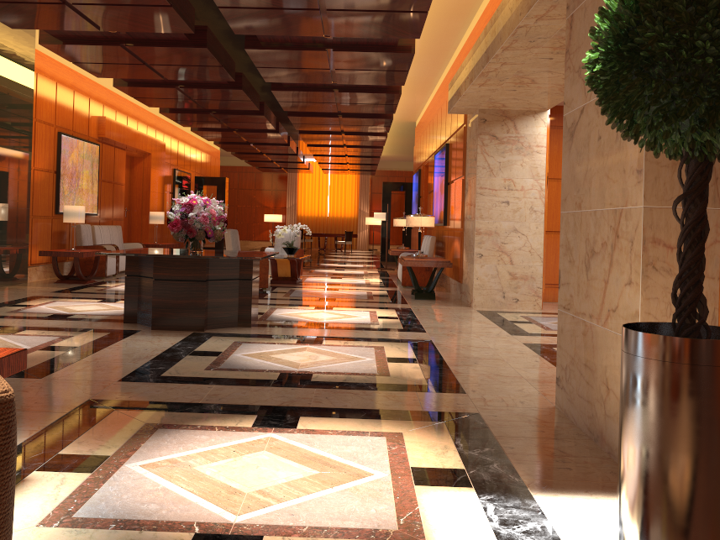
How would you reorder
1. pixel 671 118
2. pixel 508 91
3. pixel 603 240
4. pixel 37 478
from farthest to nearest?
pixel 508 91 → pixel 603 240 → pixel 37 478 → pixel 671 118

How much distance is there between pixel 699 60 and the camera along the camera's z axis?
1954mm

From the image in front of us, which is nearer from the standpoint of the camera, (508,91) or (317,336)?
(317,336)

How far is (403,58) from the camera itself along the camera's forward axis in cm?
957

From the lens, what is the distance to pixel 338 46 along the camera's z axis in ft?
30.4

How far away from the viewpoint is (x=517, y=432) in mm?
4050

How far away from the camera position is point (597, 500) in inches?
121

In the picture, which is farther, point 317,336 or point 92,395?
point 317,336

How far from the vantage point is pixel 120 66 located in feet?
34.5

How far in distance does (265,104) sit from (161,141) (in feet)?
17.0

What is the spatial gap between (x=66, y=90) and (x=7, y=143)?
2.62 meters

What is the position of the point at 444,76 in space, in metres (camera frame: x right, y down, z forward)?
(1.66, -3.77, 14.35)

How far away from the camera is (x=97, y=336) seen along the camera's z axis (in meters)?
6.76

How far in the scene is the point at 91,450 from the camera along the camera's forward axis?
3.46 m

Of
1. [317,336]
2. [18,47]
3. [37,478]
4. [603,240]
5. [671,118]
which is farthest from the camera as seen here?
[18,47]

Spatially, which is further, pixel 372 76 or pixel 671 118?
pixel 372 76

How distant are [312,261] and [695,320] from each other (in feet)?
64.8

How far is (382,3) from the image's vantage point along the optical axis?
23.7 ft

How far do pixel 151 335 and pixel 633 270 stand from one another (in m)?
4.77

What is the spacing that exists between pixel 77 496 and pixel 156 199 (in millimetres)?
16811

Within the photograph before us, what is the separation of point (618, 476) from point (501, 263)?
803cm

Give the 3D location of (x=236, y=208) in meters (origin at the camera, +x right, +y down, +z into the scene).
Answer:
(-5.81, -2.88, 34.74)

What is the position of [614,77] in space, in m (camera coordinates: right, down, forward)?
(0.75, -0.57, 2.19)
